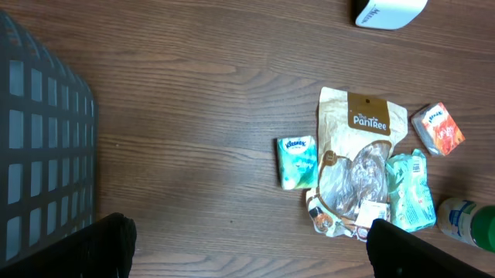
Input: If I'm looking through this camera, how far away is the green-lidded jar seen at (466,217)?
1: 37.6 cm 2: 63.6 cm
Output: 1
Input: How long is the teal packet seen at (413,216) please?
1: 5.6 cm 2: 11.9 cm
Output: 2
